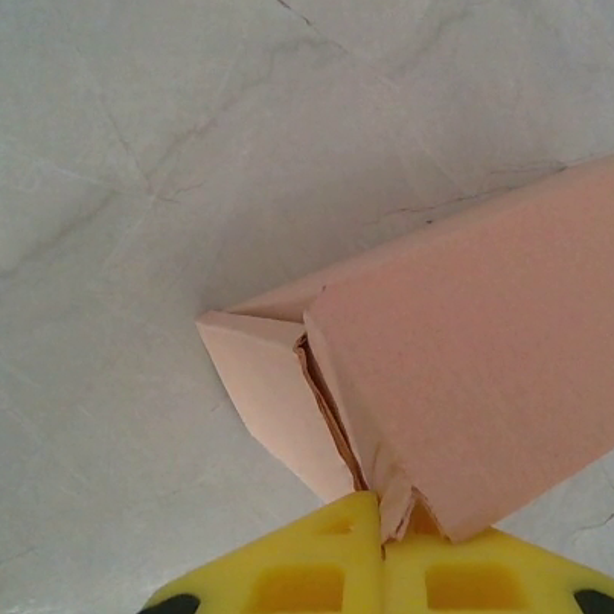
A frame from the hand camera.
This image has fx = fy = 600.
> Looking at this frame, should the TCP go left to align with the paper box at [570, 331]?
no
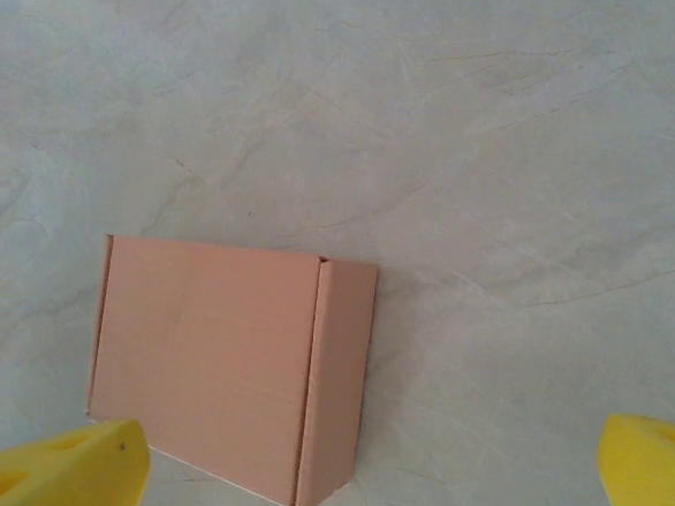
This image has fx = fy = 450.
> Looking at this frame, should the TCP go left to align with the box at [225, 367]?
yes
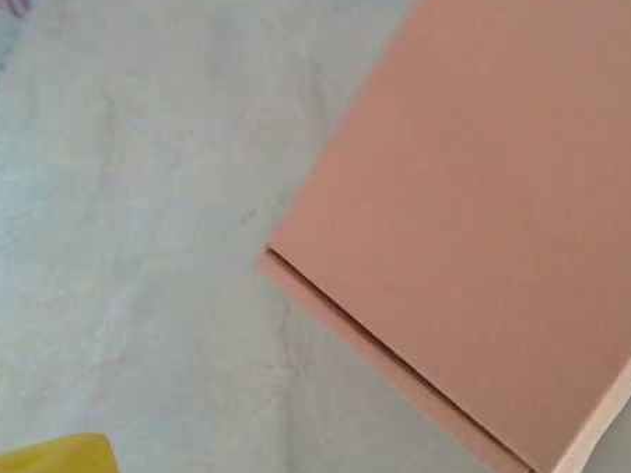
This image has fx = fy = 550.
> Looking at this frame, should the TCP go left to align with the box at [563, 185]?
no
